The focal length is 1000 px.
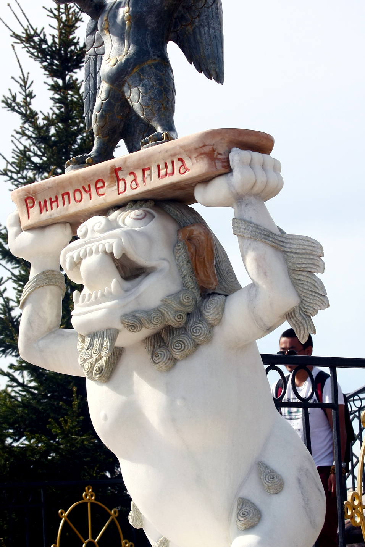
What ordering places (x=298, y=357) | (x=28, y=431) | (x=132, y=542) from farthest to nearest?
(x=28, y=431) → (x=132, y=542) → (x=298, y=357)

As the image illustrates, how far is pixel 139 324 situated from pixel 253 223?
39 centimetres

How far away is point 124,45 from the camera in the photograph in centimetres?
294

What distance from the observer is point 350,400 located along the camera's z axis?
39.3 ft

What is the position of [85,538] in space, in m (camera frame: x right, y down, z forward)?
(-0.78, 2.14, 7.97)

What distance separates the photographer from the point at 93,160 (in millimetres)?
2993

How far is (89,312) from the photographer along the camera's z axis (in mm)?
2608

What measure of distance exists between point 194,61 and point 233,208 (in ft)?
2.21

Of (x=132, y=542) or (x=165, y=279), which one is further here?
(x=132, y=542)

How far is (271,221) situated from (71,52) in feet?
24.3

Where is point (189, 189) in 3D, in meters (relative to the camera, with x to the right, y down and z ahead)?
(0.02, -0.23, 2.69)

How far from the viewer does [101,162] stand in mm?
2976

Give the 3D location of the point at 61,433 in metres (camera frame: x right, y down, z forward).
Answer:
(-1.03, 1.35, 8.38)

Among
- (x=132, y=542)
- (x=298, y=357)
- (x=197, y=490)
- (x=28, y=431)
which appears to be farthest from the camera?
(x=28, y=431)

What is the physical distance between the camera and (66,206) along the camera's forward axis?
9.34 ft

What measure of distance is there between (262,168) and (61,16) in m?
7.59

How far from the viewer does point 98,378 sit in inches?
103

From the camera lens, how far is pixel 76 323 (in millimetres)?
2647

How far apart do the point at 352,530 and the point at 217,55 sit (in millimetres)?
5202

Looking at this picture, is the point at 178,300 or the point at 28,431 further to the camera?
the point at 28,431

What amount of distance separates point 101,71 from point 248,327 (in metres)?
0.99

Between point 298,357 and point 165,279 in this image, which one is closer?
point 165,279

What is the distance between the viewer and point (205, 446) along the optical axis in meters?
2.51
